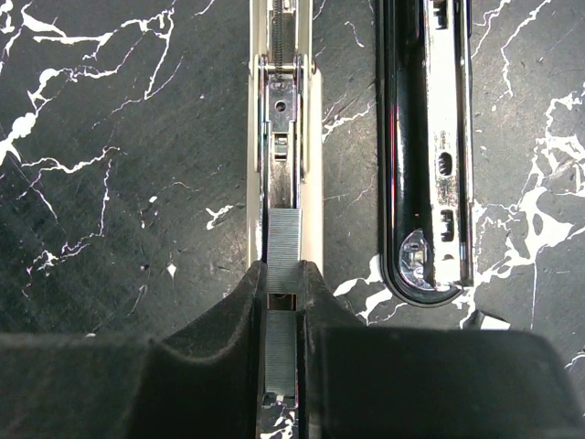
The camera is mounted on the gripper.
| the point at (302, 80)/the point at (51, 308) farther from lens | point at (51, 308) |
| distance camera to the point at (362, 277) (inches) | 7 |
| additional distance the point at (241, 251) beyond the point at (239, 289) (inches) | 3 |
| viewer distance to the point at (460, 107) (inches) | 6 |
